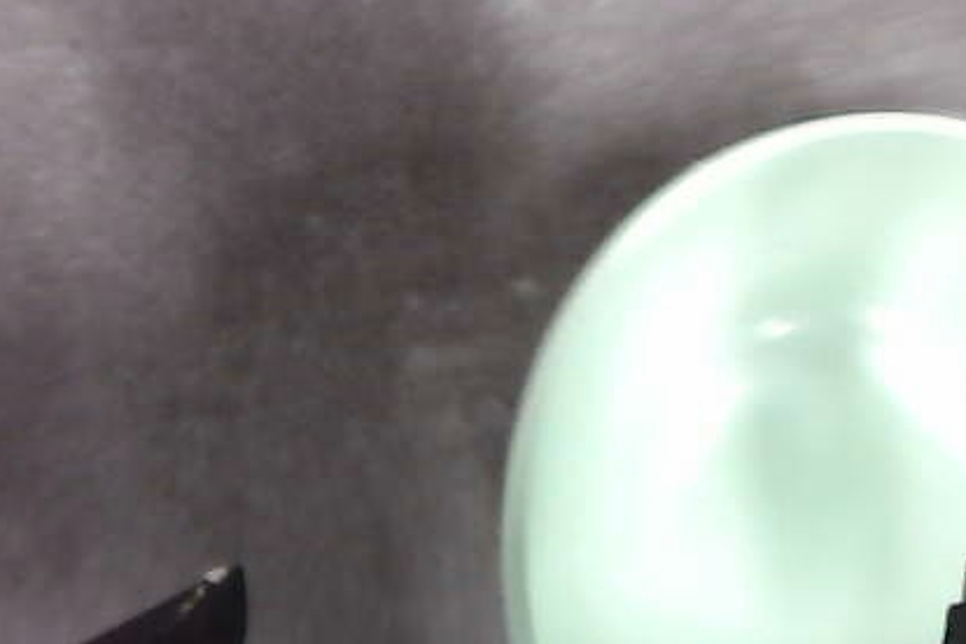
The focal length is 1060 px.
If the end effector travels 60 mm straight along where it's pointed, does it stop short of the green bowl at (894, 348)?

yes

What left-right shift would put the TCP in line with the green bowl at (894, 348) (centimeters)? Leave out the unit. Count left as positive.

-6

